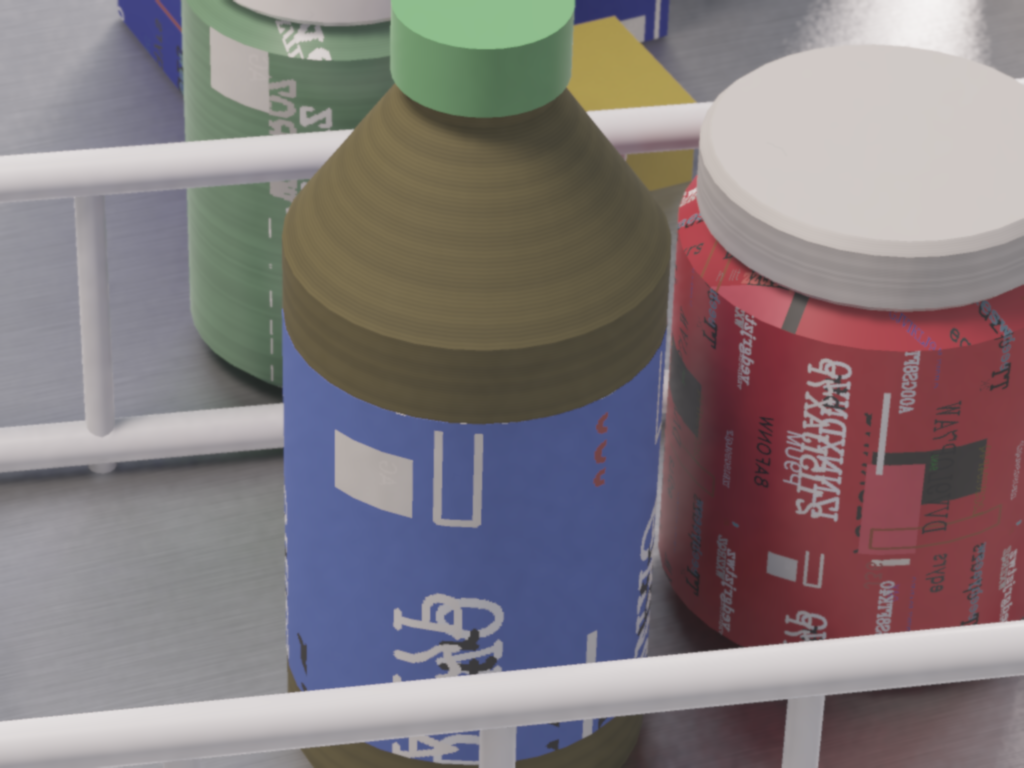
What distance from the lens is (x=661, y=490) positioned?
29.10 inches

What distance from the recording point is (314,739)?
1.986ft

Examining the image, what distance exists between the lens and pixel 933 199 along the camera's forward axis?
2.220ft

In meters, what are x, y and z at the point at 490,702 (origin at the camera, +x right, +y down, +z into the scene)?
(-0.003, 0.050, 0.609)

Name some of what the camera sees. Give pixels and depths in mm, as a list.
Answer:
- bottle [472,386]: 633 mm

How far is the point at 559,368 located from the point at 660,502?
0.138m

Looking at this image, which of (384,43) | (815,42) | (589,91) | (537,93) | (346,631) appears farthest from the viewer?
(815,42)

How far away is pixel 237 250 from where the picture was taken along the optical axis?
30.43 inches

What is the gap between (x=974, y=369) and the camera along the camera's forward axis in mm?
680

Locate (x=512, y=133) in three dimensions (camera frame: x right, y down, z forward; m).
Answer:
(0.000, -0.041, 0.627)

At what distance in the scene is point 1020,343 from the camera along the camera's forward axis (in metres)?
0.682

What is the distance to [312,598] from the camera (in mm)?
679

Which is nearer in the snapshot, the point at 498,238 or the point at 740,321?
the point at 498,238

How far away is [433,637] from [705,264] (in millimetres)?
85

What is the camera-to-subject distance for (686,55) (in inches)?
35.61

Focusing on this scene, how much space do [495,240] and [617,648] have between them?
9.3cm

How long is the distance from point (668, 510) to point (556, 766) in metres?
0.066

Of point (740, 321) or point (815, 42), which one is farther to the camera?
point (815, 42)
